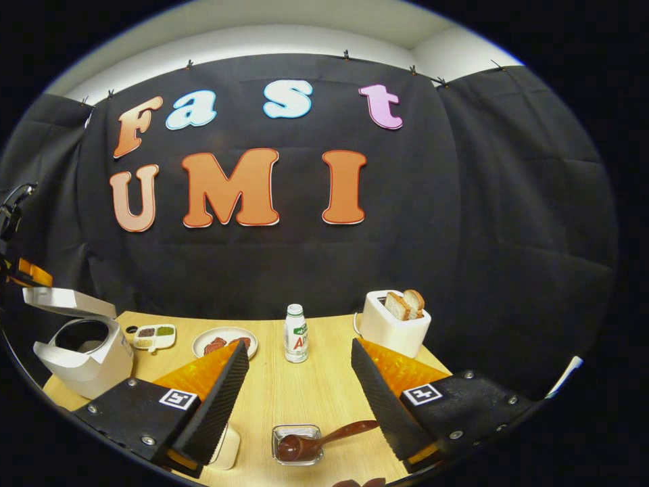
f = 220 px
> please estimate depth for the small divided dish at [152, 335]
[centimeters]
49.0 cm
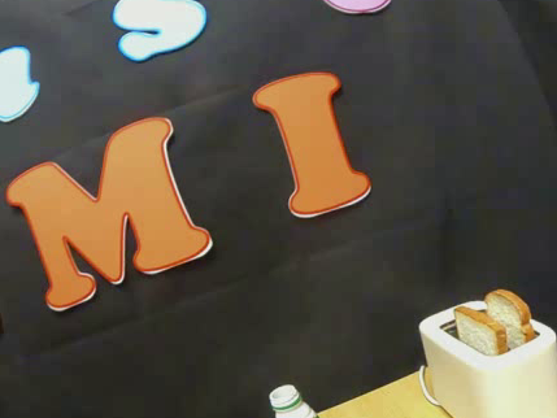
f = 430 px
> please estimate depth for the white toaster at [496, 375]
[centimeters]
35.4 cm
